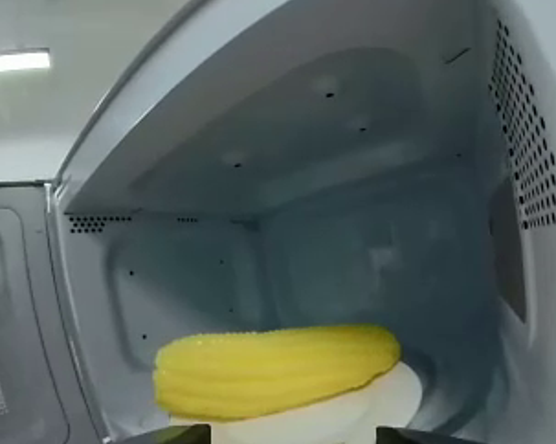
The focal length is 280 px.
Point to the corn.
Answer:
(278, 369)

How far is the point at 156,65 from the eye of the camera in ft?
0.39

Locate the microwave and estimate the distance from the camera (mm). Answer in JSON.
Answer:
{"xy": [342, 182], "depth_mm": 294}

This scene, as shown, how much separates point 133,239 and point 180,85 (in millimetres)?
178

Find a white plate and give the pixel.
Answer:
(345, 435)

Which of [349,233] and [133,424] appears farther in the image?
[349,233]

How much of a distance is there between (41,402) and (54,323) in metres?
0.07

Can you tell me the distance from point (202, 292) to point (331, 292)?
0.513 ft

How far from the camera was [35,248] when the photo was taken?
18.2 centimetres

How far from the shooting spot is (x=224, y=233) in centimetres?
34.4

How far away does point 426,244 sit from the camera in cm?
26.3

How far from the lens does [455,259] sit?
0.24 meters

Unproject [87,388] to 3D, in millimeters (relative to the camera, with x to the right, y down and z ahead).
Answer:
(-160, 127, 174)

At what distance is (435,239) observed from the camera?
25.8 centimetres

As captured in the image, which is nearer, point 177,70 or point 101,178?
point 177,70

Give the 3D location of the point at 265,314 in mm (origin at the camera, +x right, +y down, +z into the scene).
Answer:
(-18, 128, 368)

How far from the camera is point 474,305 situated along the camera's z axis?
0.23m

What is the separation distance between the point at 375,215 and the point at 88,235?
28.2cm

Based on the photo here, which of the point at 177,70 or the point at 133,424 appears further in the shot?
the point at 133,424

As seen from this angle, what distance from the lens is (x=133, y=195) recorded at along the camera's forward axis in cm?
21.0
